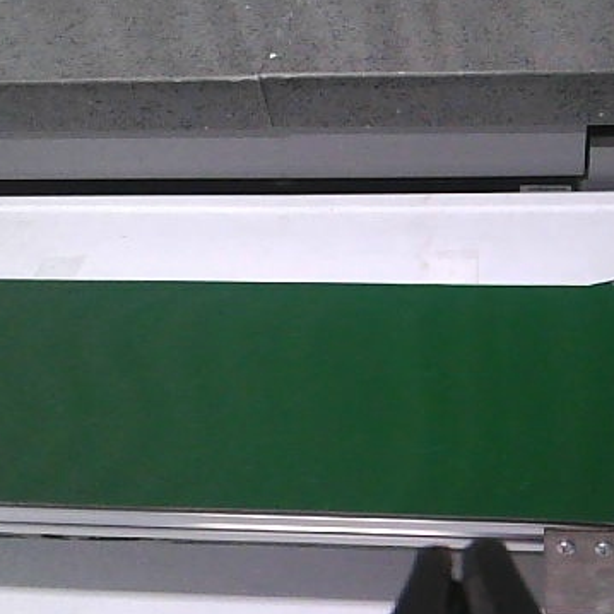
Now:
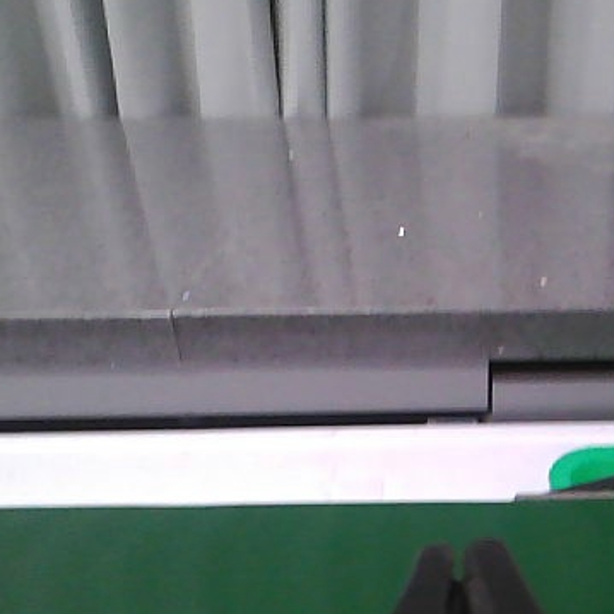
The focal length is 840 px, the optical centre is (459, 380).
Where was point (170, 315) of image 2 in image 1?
[258, 78]
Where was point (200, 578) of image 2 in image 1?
[313, 353]
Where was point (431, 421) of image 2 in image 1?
[524, 189]
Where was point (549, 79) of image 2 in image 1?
out of view
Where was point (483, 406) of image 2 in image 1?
[579, 171]
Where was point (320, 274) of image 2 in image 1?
[409, 27]
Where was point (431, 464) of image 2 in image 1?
[525, 235]
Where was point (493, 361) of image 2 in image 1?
[592, 125]
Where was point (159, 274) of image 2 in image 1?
[242, 27]
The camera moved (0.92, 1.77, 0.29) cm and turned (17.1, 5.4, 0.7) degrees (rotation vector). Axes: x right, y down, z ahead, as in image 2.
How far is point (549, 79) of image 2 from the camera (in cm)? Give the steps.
In image 1: out of view, so can't triangulate
Depth by eye ≈ 111.7 cm
